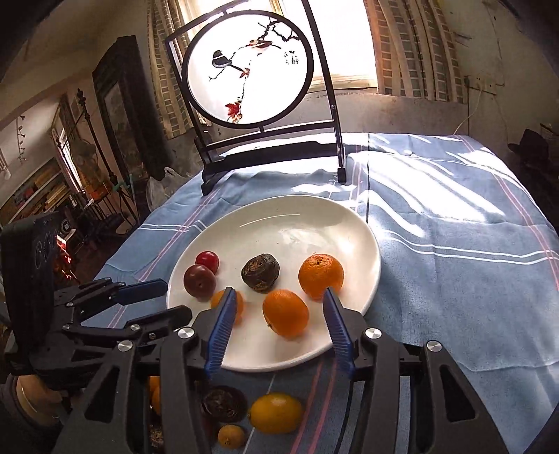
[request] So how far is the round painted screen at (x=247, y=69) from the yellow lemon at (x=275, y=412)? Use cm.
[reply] roughly 55.3 cm
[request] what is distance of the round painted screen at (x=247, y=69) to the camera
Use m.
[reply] roughly 0.359 m
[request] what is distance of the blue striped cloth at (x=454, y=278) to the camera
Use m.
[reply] roughly 0.185 m
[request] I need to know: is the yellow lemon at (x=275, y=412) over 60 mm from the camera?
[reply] yes
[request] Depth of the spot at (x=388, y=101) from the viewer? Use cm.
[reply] roughly 81.7 cm
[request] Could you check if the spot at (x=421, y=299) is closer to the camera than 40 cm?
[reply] yes
